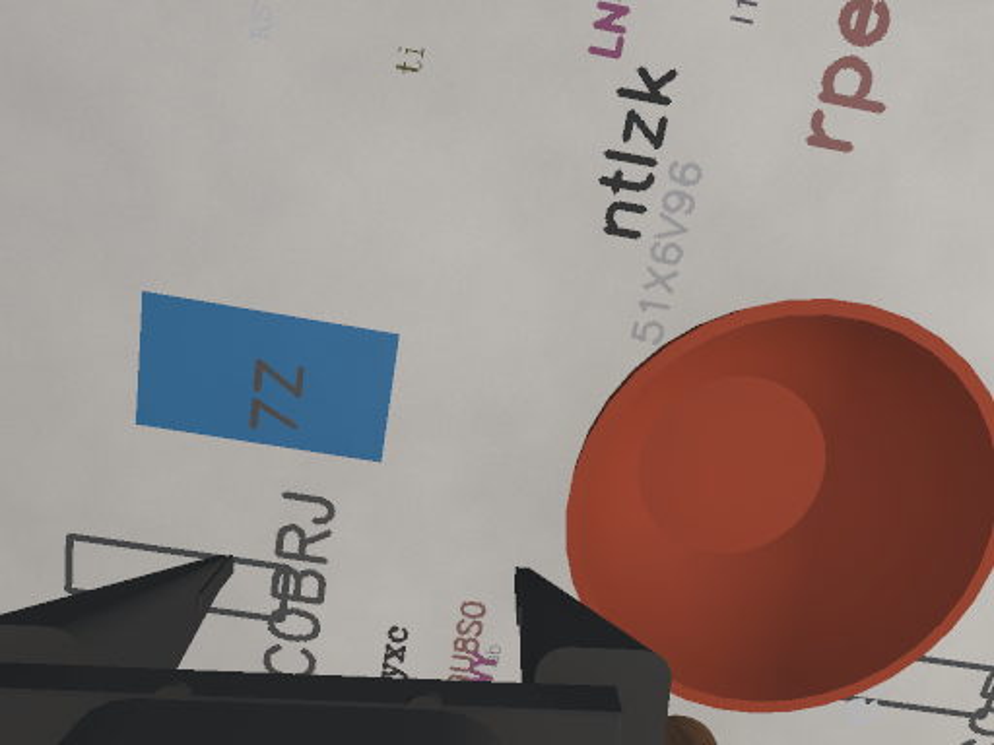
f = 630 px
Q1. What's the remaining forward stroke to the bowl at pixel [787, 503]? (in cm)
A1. 2.2 cm

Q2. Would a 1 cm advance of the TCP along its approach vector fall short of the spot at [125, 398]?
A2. Yes

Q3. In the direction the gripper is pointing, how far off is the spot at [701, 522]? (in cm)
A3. 2.1 cm

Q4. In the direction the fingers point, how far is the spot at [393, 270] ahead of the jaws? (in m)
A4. 0.022 m

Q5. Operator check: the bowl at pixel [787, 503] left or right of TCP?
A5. Right

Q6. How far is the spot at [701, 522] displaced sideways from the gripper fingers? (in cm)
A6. 8.0 cm right

